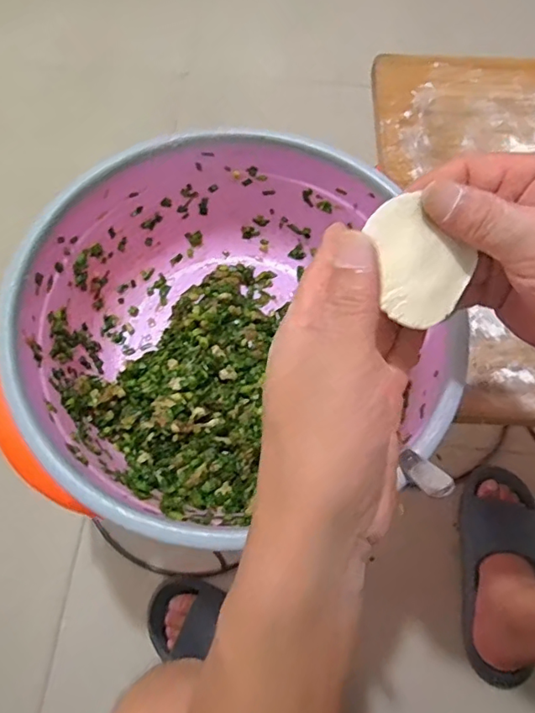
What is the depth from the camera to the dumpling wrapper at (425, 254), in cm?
25.6
